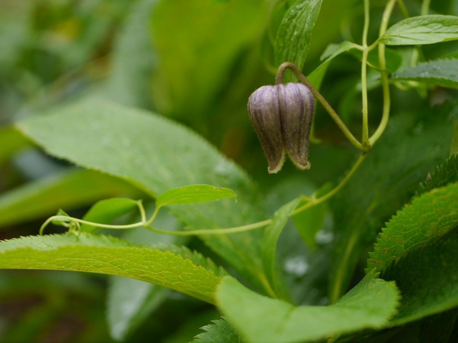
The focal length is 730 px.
### Which has the larger distance to the camera, the small green leaflet at pixel (194,194) or the serrated green leaf at pixel (159,169)?
Looking at the small green leaflet at pixel (194,194) and the serrated green leaf at pixel (159,169), the one further back is the serrated green leaf.

### Can you estimate how long the small green leaflet at pixel (194,194) is? Measure in millimeters.
The true length of the small green leaflet at pixel (194,194), not its pixel size, is 21 millimeters.

### Judging by the image, how wide do you think the clematis flower is? Measure in millimeters.
The physical width of the clematis flower comes out to 15 millimeters.

